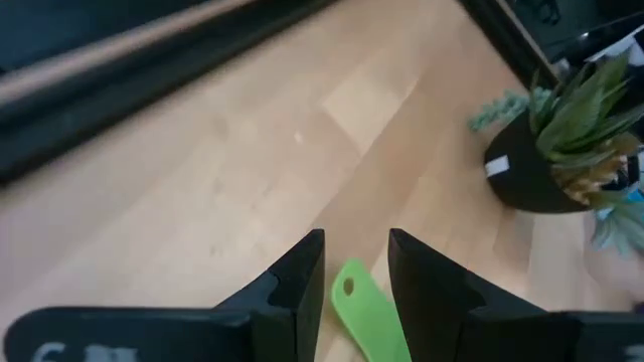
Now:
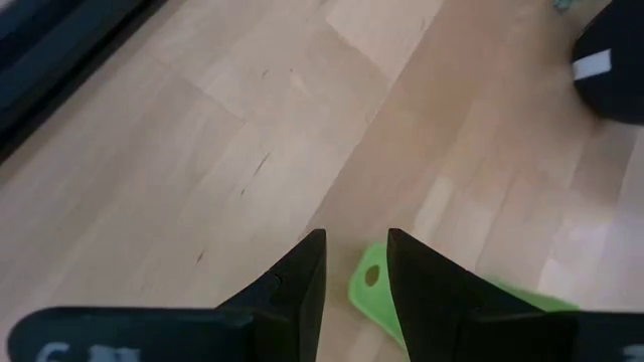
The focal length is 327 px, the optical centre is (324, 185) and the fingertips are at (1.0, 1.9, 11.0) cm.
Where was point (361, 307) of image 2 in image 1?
[341, 313]
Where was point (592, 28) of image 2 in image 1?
[493, 143]
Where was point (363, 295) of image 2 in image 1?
[344, 303]
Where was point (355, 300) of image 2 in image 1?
[337, 306]
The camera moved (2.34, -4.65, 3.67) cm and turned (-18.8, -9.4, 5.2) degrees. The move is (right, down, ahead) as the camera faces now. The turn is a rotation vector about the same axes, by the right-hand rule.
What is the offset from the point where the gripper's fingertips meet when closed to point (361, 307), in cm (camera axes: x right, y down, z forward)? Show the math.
In image 1: (341, 313)
Lens distortion: small
With the camera's turn undone = (341, 313) rotated by (18.8, 9.4, -5.2) degrees = (399, 197)
Shift in y = 197 − 307 = -110 px
Pixels from centre = 197 − 185 = 12 px
Depth = (focal length × move down − pixels from centre × move ahead) / shift = (327 × (-4.65) − 12 × 3.67) / (-110) = (-1520.55 − 44.04) / (-110) = -1564.59 / (-110) = 14.2 cm
Right of the camera = (x − centre x) × depth / focal length = (361 − 324) × 14.2 / 327 = 1.6 cm
Down from the camera = (y − centre y) × depth / focal length = (307 − 185) × 14.2 / 327 = 5.3 cm
Offset = (right, down, depth) − fingertips = (1.6, 5.3, 14.2) − (1.0, 1.9, 11.0) = (0.6, 3.4, 3.2) cm
Between the fingers? no
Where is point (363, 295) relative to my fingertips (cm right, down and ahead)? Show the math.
In image 1: (344, 303)
Lens distortion: small
With the camera's turn undone = (344, 303) rotated by (18.8, 9.4, -5.2) degrees = (402, 188)
Shift in y = 188 − 295 = -107 px
Pixels from centre = 188 − 185 = 3 px
Depth = (focal length × move down − pixels from centre × move ahead) / shift = (327 × (-4.65) − 3 × 3.67) / (-107) = (-1520.55 − 11.01) / (-107) = -1531.56 / (-107) = 14.3 cm
Right of the camera = (x − centre x) × depth / focal length = (363 − 324) × 14.3 / 327 = 1.7 cm
Down from the camera = (y − centre y) × depth / focal length = (295 − 185) × 14.3 / 327 = 4.8 cm
Offset = (right, down, depth) − fingertips = (1.7, 4.8, 14.3) − (1.0, 1.9, 11.0) = (0.7, 2.9, 3.3) cm
Between the fingers? no
